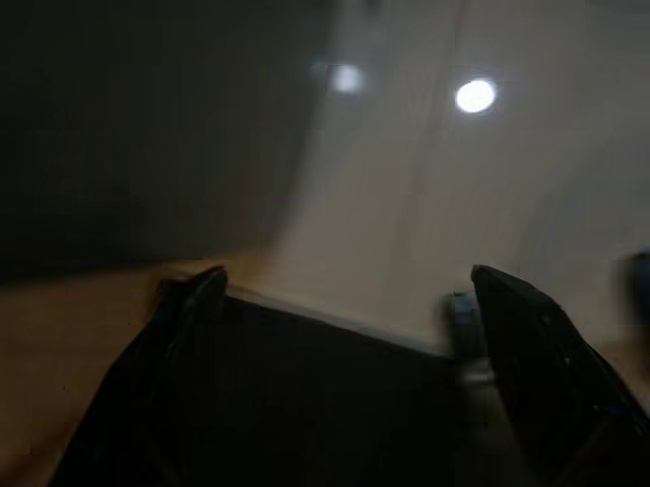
The 3D distance between pixel (413, 159) and pixel (591, 437) comes to 64.2 cm.
The depth of pixel (413, 159) is 67.7 cm.
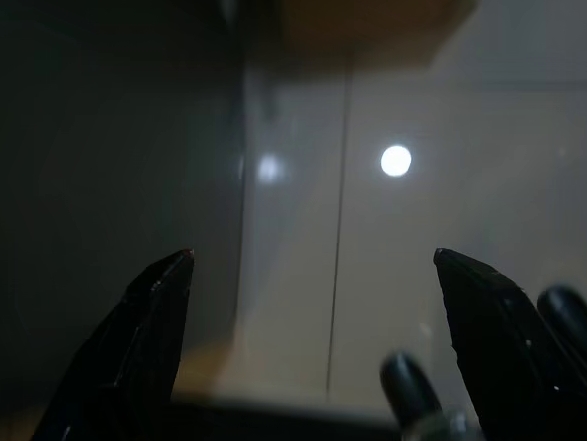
The 3D distance between pixel (555, 318) and pixel (165, 290) comes to 68.5 cm.
The depth of pixel (555, 318) is 60.5 cm.
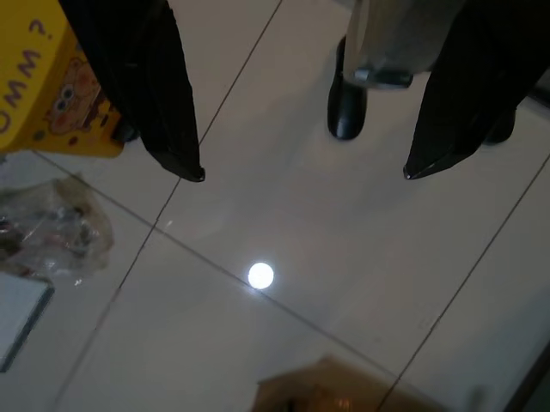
The 3D distance between pixel (30, 84) and pixel (56, 194) comes to 28.5 cm.
The depth of pixel (56, 194) is 65.0 cm.
